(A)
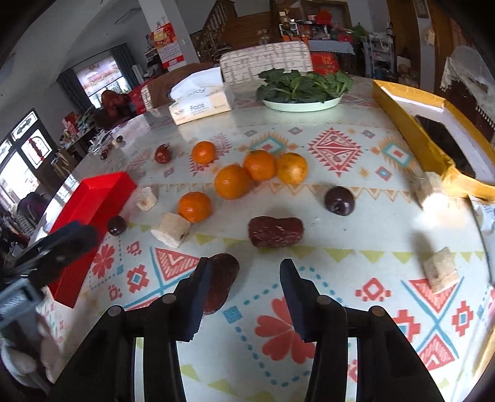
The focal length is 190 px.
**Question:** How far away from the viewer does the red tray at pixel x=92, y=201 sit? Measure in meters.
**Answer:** 0.314 m

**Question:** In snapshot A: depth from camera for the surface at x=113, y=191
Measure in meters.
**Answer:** 0.244 m

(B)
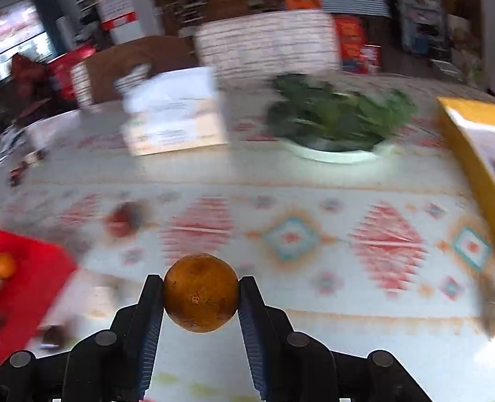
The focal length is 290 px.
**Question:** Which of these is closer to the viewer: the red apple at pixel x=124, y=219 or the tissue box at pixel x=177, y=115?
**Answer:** The red apple

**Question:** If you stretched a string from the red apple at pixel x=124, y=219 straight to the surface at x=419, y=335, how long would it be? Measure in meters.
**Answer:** 0.291 m

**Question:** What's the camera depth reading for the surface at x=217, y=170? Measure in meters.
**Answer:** 0.359 m

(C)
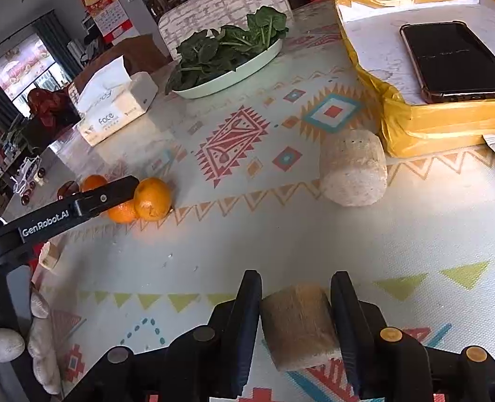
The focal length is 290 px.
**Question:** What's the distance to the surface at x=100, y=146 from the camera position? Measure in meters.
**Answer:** 0.470 m

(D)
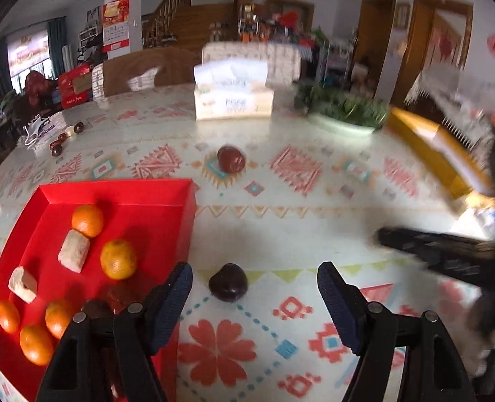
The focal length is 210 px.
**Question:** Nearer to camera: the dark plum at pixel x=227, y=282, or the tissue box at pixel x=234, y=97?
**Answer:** The dark plum

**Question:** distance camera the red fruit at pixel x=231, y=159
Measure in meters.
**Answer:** 0.230 m

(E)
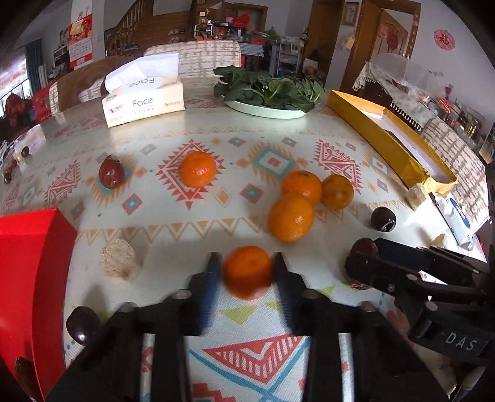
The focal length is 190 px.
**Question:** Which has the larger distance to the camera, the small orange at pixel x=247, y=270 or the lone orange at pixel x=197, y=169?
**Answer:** The lone orange

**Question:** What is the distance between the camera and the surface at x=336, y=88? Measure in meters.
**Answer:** 2.218 m

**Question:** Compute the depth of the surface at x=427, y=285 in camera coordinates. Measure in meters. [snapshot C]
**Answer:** 0.105 m

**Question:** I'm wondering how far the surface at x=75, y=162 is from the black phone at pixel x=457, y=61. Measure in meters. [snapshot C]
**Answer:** 0.616 m

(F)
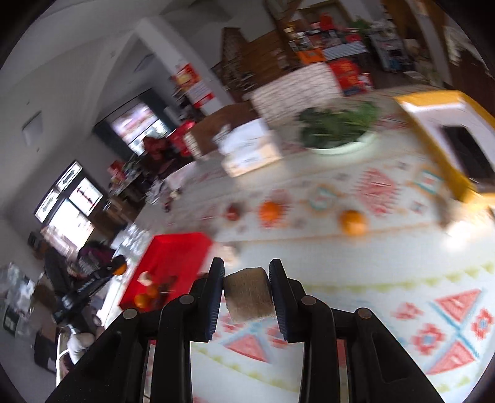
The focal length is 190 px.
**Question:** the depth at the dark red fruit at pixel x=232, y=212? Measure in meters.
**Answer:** 0.367 m

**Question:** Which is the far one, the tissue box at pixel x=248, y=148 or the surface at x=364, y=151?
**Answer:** The tissue box at pixel x=248, y=148

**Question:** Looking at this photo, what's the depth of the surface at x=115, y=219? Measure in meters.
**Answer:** 4.096 m

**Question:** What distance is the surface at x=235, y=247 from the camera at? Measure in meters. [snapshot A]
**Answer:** 0.168 m

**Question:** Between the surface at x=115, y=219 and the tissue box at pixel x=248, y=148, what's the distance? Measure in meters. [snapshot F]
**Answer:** 4.934 m

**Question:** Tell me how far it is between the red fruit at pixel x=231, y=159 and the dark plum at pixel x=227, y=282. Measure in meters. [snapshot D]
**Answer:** 0.139 m

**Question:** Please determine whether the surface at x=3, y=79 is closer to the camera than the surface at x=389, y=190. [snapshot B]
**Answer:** No

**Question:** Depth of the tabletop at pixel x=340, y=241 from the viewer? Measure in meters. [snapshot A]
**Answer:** 0.144 m

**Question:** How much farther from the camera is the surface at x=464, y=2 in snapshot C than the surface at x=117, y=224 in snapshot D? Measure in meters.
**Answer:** 0.065 m

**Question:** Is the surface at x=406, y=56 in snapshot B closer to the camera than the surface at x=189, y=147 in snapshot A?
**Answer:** No

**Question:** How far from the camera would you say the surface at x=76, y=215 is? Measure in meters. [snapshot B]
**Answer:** 0.339 m

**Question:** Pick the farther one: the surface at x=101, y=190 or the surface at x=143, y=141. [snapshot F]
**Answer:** The surface at x=101, y=190

